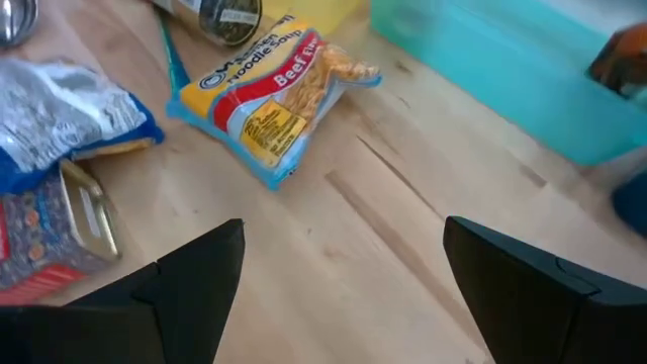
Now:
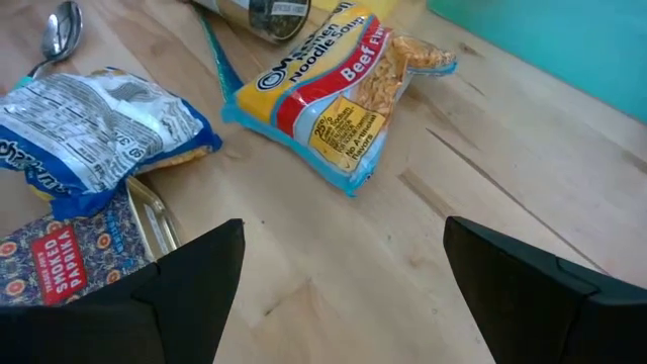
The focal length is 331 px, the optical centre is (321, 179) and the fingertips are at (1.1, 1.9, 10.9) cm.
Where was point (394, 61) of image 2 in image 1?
[321, 71]
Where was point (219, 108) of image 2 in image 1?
[165, 104]
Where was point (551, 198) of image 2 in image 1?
[458, 203]
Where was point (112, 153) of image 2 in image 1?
[48, 136]
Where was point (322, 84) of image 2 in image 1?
[256, 87]
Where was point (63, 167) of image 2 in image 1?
out of view
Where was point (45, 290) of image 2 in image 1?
out of view
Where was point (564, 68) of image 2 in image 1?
[480, 90]
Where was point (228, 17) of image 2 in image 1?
[183, 19]
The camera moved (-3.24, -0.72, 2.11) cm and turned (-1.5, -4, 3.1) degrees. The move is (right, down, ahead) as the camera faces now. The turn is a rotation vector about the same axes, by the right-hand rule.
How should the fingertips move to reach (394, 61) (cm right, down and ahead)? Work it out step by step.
Match in image 1: (321, 71)
Lens distortion: small
Without the rotation = (321, 71) rotated by (1.5, 4, -3.1) degrees = (338, 61)
Parallax in x = 338 - 394 = -56 px
Pixels from centre = 338 - 321 = 17 px
Depth = (focal length · move right - pixels from centre · move ahead) / parallax = (331 · (-3.24) - 17 · 2.11) / (-56) = (-1072.44 - 35.87) / (-56) = -1108.31 / (-56) = 19.8 cm
Right of the camera = (x - centre x) · depth / focal length = (394 - 321) · 19.8 / 331 = 4.4 cm
Down from the camera = (y - centre y) · depth / focal length = (61 - 179) · 19.8 / 331 = -7.1 cm
From the fingertips = (right, down, depth) - fingertips = (4.4, -7.1, 19.8) - (1.1, 1.9, 10.9) = (3.3, -9.0, 8.9) cm
Between the fingers? no
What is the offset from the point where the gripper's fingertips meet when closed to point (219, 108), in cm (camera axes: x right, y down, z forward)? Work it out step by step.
Match in image 1: (165, 104)
Lens distortion: small
Without the rotation = (165, 104) rotated by (1.5, 4, -3.1) degrees = (188, 105)
Parallax in x = 188 - 219 = -31 px
Pixels from centre = 188 - 321 = -133 px
Depth = (focal length · move right - pixels from centre · move ahead) / parallax = (331 · (-3.24) - (-133) · 2.11) / (-31) = (-1072.44 - (-280.63)) / (-31) = -791.81 / (-31) = 25.5 cm
Right of the camera = (x - centre x) · depth / focal length = (219 - 321) · 25.5 / 331 = -7.9 cm
Down from the camera = (y - centre y) · depth / focal length = (108 - 179) · 25.5 / 331 = -5.5 cm
From the fingertips = (right, down, depth) - fingertips = (-7.9, -5.5, 25.5) - (1.1, 1.9, 10.9) = (-9.0, -7.4, 14.6) cm
Between the fingers? no
